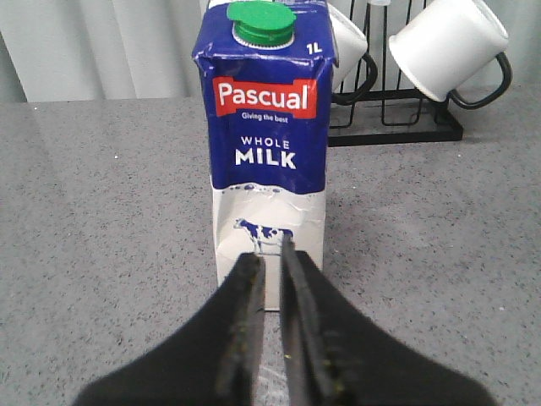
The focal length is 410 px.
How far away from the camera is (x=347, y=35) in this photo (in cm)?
40.2

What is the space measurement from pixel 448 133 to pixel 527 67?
267mm

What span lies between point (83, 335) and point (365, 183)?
0.30 metres

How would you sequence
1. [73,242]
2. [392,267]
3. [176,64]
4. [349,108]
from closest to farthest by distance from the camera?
[392,267] → [73,242] → [349,108] → [176,64]

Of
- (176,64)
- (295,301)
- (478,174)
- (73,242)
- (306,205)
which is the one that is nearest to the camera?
(295,301)

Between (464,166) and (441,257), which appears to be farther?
(464,166)

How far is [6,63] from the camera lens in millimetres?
635

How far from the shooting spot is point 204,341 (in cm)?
7.1

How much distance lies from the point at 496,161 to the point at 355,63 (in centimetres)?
19.2

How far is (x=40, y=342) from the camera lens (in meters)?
0.30

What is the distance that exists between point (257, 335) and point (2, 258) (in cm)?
36.4

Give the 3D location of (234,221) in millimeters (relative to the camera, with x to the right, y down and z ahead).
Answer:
(-23, 23, 263)

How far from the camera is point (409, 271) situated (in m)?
0.34

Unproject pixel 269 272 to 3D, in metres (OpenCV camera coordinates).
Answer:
(-0.001, 0.061, 0.285)

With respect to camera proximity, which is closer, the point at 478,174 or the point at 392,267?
the point at 392,267

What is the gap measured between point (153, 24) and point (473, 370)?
557mm

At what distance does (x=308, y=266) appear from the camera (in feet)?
0.35

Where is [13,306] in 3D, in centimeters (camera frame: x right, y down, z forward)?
(-20.2, 9.6, 32.8)

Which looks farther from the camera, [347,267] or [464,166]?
[464,166]

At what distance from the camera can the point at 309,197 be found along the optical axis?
0.24 meters

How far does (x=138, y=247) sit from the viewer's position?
37.6 centimetres

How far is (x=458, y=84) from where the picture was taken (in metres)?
0.45

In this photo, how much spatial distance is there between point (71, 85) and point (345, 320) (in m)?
0.68
